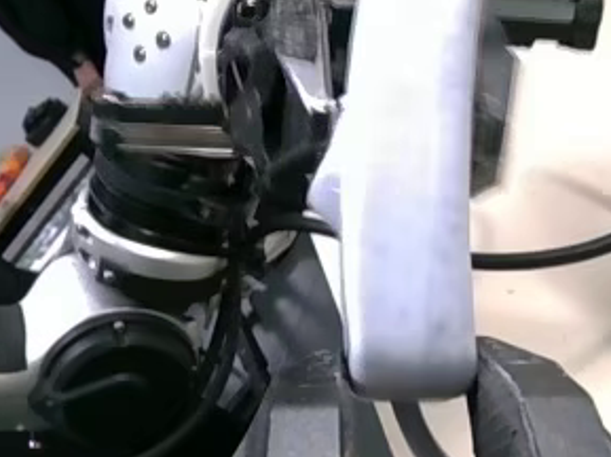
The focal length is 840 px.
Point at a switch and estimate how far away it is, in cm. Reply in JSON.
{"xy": [409, 140], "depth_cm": 8.9}
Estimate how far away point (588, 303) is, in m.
0.293
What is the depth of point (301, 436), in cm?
7.5
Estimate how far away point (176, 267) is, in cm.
31.2
